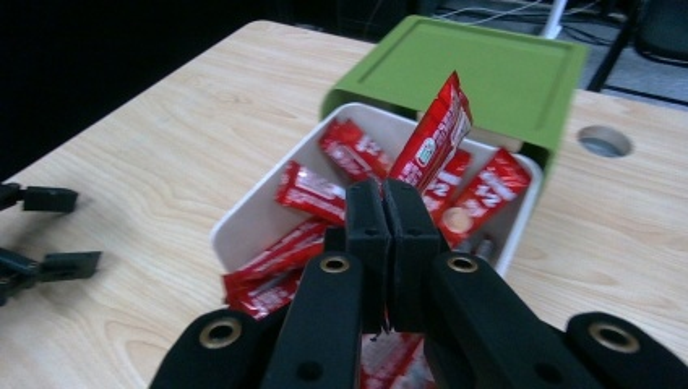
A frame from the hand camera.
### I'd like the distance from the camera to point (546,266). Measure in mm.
Around 278 millimetres.

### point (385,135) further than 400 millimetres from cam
No.

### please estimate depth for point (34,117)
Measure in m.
Around 0.595 metres.

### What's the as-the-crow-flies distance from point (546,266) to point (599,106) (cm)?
Around 23.6 centimetres.

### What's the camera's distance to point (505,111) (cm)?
Around 21.0 centimetres.

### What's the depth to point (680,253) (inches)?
Around 10.8 inches.

